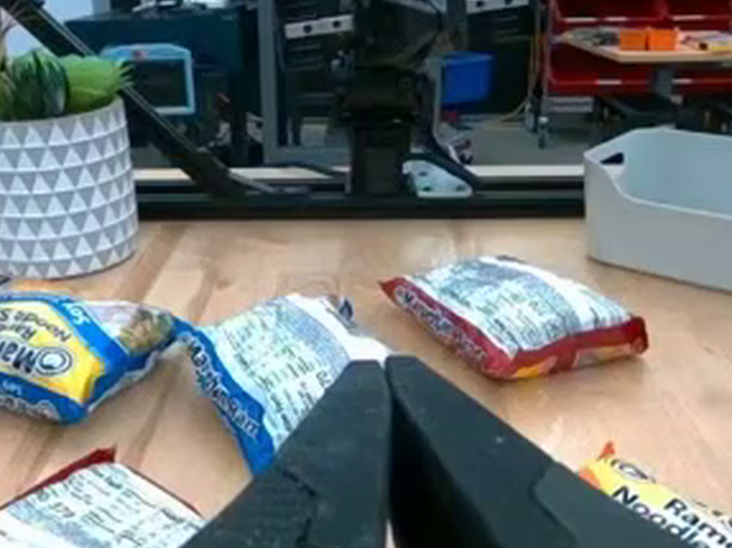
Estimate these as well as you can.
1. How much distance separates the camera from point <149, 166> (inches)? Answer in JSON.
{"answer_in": 32.8}
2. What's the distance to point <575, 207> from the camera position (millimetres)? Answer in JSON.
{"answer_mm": 750}
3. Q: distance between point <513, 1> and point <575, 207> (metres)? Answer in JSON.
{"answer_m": 0.224}
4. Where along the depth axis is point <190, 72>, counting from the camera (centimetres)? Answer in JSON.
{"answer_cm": 260.8}
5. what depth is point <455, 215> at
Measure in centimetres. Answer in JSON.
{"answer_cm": 74.8}
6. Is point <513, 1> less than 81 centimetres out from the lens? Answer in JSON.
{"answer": true}
